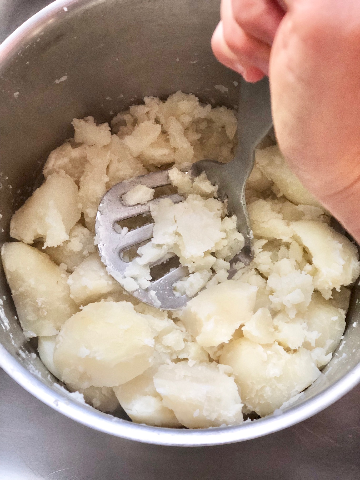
For this image, is the cooked potato located at (103, 345) less than 70 cm away from the camera? (Y/N)

Y

What distance separates the spot at (107, 372) from the spot at (94, 81)? Use cm. No need to be exact.

around 18 cm

What's the range from the camera to the spot at (107, 372)? Use cm. No need to be exact.

around 33 cm

